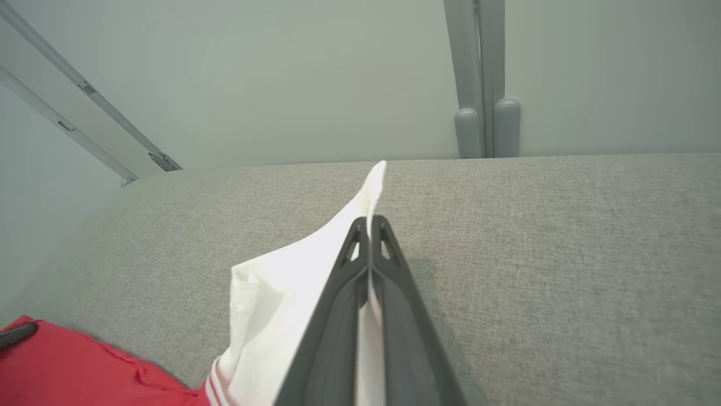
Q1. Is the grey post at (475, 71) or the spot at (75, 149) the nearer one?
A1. the grey post at (475, 71)

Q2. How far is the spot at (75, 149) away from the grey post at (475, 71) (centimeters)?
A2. roughly 93.7 cm

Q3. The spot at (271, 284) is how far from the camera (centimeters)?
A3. roughly 16.3 cm

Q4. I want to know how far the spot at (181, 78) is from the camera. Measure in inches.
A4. roughly 23.1 in

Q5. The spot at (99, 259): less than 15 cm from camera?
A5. nope

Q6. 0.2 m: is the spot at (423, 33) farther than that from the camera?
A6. yep

